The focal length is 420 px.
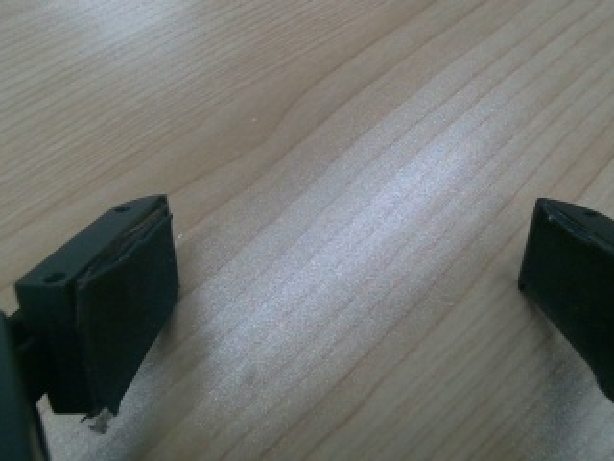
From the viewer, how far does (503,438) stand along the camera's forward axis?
8.8 centimetres

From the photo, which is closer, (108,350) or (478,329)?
(108,350)

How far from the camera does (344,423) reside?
0.09 m

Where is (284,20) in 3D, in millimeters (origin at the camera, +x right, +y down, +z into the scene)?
(-7, -70, 138)

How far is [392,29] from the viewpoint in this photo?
0.14 m

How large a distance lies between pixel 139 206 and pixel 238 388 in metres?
0.04

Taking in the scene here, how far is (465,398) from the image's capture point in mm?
91

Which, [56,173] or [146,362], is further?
[56,173]

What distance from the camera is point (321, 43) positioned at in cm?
13.4

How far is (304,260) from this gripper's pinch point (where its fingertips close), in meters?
0.02

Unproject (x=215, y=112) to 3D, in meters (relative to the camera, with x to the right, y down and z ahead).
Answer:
(-0.027, -0.035, 0.123)

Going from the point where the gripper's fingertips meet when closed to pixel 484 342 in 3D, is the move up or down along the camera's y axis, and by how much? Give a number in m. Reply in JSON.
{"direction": "down", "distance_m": 0.024}

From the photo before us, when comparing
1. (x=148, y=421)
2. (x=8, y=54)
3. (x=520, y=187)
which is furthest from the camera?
(x=8, y=54)

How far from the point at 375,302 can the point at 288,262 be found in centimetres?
2.3

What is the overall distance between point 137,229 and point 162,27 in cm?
9.0

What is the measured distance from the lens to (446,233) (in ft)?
0.35

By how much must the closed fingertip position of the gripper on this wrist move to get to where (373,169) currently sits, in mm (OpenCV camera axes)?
(4, -19, 4)

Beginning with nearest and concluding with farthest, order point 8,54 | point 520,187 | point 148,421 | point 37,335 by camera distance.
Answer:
point 37,335 → point 148,421 → point 520,187 → point 8,54

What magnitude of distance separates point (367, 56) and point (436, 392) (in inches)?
3.95

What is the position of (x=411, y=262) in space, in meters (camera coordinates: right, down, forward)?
(0.026, 0.008, 0.104)

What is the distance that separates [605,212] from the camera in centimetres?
10.9

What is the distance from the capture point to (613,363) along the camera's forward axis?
7.1cm

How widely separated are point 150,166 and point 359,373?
0.08 m

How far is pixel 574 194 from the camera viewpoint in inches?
4.38

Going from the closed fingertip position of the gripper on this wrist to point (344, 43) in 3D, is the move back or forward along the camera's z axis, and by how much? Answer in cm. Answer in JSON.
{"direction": "forward", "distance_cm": 2.3}

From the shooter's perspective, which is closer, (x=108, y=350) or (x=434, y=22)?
(x=108, y=350)

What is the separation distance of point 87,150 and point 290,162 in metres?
0.06
